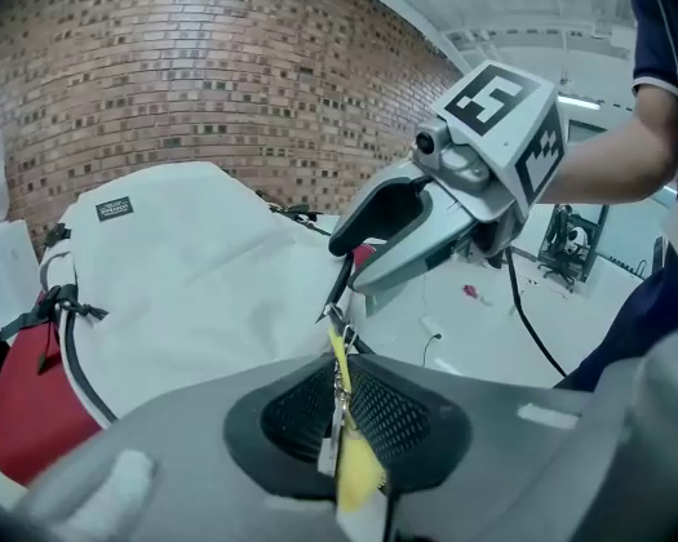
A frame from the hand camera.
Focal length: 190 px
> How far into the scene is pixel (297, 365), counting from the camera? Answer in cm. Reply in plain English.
Pixel (297, 365) has a depth from the camera of 9.0 cm.
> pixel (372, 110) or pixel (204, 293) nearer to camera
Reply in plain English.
Comparing pixel (372, 110) and pixel (204, 293), the smaller distance from the camera belongs to pixel (204, 293).
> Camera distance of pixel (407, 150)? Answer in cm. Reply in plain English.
The distance from the camera to pixel (407, 150) comes out to 157.0 cm.
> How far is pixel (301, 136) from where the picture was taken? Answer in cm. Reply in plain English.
Pixel (301, 136) is at a depth of 103.9 cm.
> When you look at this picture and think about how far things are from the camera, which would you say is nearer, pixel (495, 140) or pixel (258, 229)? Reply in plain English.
Between pixel (495, 140) and pixel (258, 229), the lens is nearest to pixel (495, 140).
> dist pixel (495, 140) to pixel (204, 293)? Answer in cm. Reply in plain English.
Between pixel (495, 140) and pixel (204, 293), the distance is 23.5 cm.
